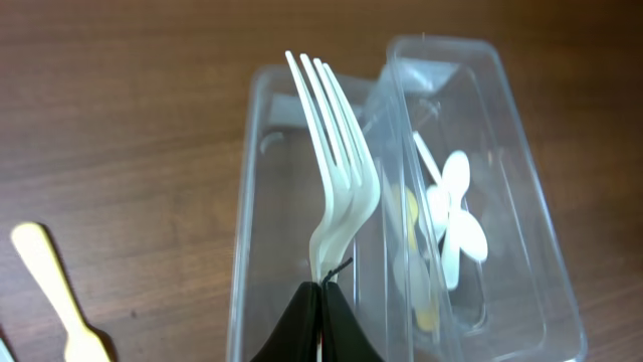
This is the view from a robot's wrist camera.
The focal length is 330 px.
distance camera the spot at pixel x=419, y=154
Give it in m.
0.402 m
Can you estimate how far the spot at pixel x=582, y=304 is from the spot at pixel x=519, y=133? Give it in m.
0.256 m
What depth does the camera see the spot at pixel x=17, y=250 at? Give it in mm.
277 mm
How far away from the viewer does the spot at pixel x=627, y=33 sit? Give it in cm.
59.7 cm
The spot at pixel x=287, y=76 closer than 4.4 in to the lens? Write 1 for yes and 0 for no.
0
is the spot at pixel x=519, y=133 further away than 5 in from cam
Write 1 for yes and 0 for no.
1
